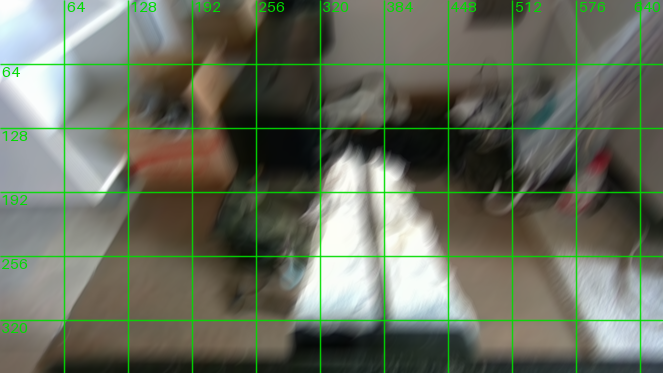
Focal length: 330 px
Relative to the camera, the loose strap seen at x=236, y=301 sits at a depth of eight hundred thirteen millimetres.
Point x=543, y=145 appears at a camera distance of eight hundred twenty-five millimetres.
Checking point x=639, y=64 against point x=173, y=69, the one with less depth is point x=639, y=64.
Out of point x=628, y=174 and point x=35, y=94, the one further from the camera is point x=35, y=94.
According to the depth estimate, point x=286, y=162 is one thousand eighty-six millimetres from the camera.
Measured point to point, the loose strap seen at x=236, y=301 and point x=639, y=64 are one thousand forty-four millimetres apart.
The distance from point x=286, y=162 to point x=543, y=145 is seven hundred twenty-four millimetres.
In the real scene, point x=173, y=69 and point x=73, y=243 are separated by six hundred sixteen millimetres, point to point.
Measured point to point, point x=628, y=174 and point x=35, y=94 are one thousand eight hundred eight millimetres apart.
